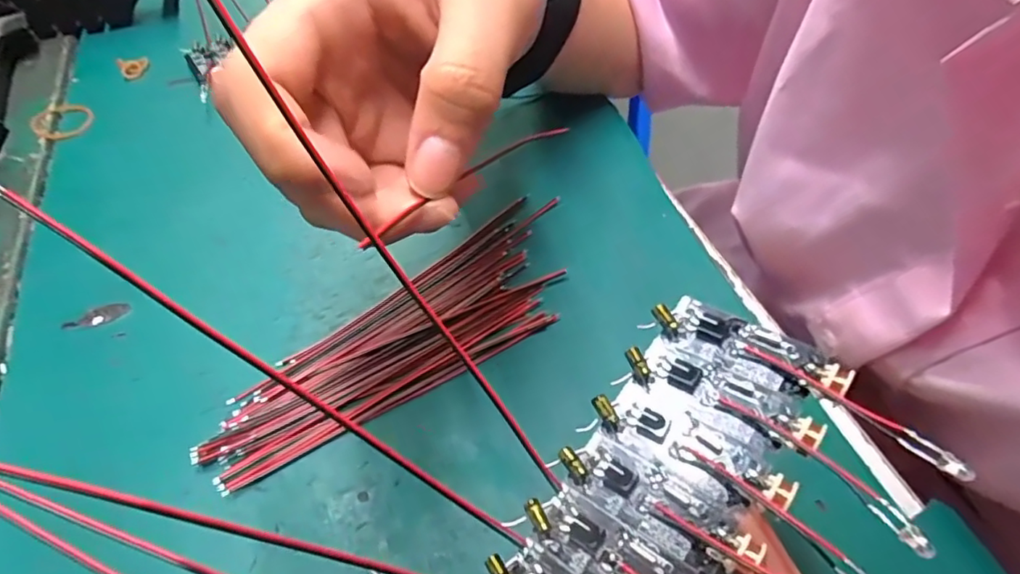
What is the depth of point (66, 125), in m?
0.324
